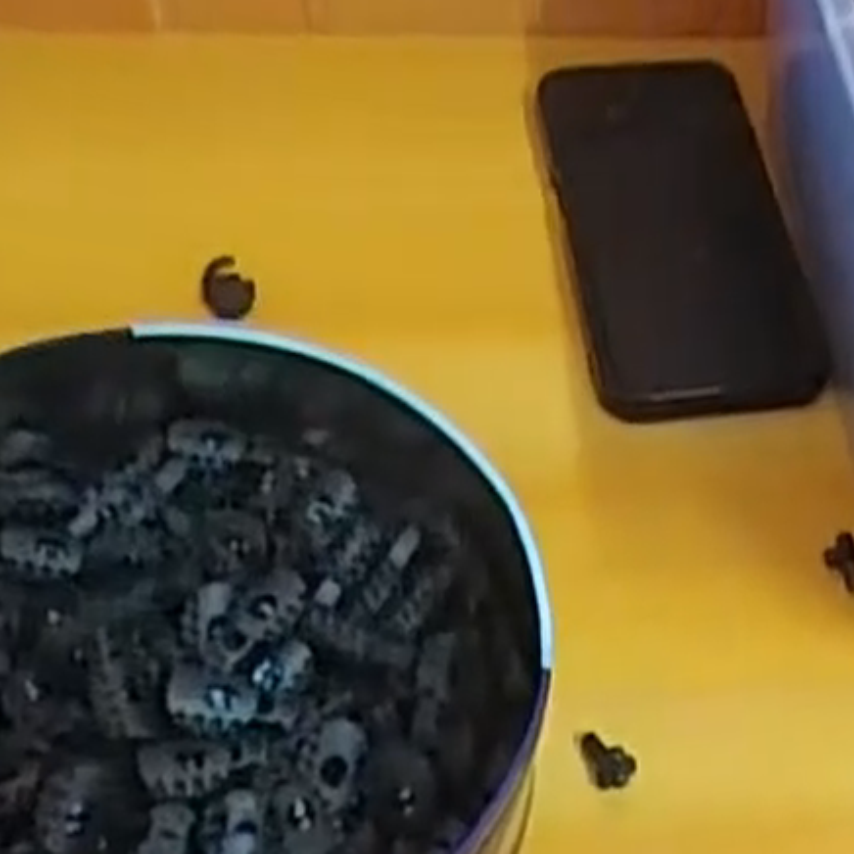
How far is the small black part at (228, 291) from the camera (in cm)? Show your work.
Edges: (228, 255), (228, 321)
True size across the line of sight ≈ 2.3 cm
Apparent size = 321 − 255 = 66 px
Focal length ≈ 1470 px
Distance = focal length × true size ÷ apparent size = 1470 × 2.3 ÷ 66 = 51.2 cm
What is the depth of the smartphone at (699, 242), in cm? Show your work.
Edges: (644, 62), (720, 414)
True size across the line of sight ≈ 13.0 cm
Apparent size = √((720 − 644)² + (414 − 62)²) = 360 px
Distance = focal length × true size ÷ apparent size = 1470 × 13.0 ÷ 360 = 53.1 cm
